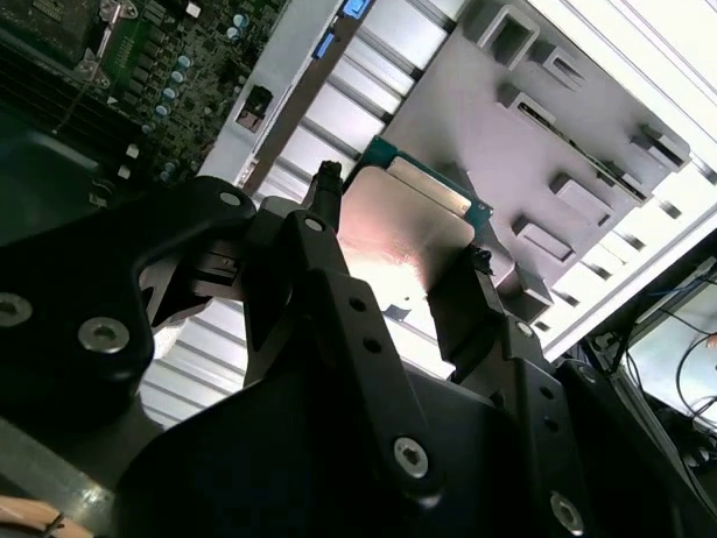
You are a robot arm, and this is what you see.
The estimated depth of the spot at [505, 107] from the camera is 335 mm.
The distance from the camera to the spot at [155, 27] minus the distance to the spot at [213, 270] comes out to 209 mm.
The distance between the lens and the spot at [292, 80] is 191 mm.
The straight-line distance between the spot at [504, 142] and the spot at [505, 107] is 38 mm.
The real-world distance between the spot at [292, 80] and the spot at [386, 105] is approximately 183 mm.
